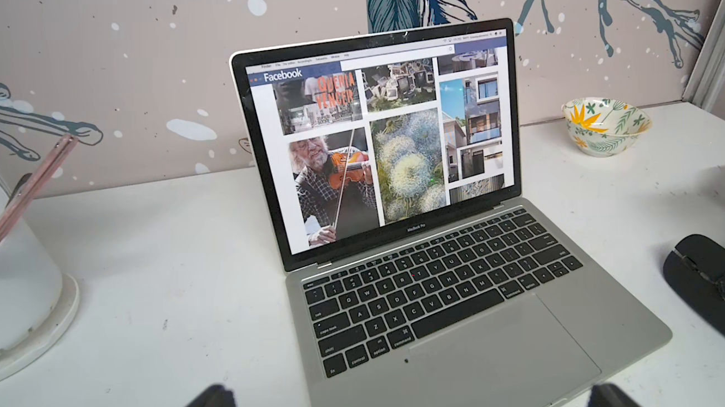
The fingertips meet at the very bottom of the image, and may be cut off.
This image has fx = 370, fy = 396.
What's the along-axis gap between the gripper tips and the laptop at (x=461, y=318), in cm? 19.8 cm
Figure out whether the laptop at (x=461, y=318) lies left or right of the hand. Right
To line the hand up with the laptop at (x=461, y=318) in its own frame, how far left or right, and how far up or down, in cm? Right 4.6 cm, then down 17.2 cm
